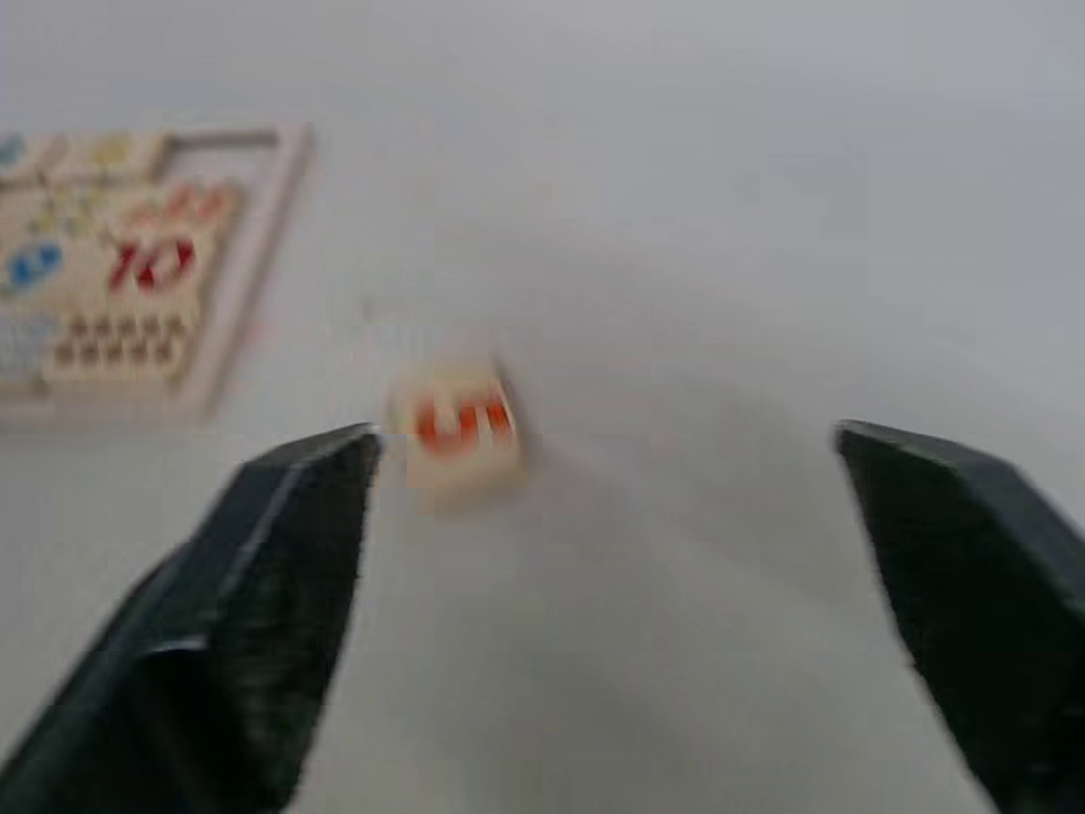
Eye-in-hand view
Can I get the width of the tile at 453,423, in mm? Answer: Something like 25 millimetres.
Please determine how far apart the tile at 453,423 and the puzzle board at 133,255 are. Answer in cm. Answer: Close to 11.9 centimetres.
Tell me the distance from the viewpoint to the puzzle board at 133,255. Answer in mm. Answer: Around 194 millimetres.
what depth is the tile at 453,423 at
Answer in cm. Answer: The tile at 453,423 sits about 15.1 centimetres away.
